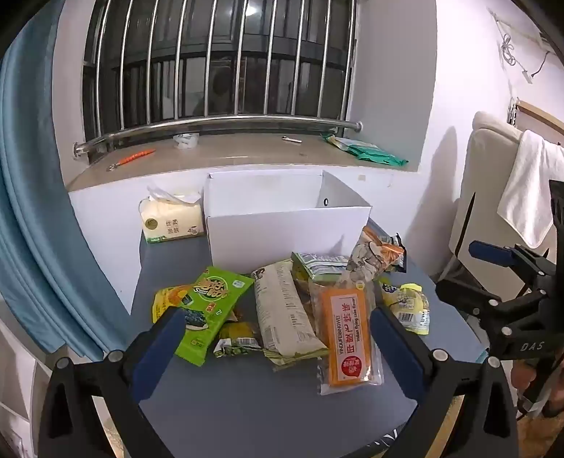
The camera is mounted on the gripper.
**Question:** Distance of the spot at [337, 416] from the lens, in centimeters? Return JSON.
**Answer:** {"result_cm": 18.5}

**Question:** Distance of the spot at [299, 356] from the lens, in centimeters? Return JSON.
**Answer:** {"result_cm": 21.2}

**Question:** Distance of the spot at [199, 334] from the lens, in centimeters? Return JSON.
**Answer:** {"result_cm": 23.4}

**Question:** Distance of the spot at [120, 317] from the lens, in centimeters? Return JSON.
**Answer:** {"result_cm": 59.9}

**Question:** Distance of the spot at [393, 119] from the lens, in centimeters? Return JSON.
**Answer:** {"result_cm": 78.4}

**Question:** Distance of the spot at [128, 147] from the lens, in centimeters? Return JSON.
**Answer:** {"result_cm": 78.3}

